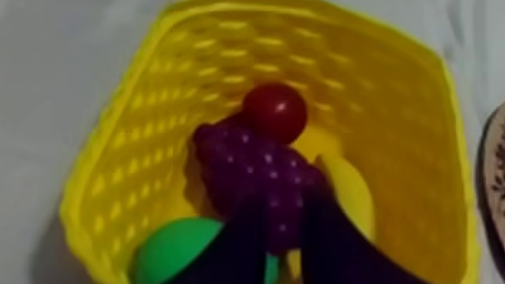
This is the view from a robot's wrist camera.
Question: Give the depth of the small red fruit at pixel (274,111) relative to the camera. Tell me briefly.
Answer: I'd say 13 inches.

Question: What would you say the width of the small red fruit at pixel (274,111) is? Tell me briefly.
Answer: I'd estimate 2 inches.

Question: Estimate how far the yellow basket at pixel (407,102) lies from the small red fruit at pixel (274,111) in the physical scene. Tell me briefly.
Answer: About 4 inches, straight-line.

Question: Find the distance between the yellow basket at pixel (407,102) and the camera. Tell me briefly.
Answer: Looks like 13 inches.

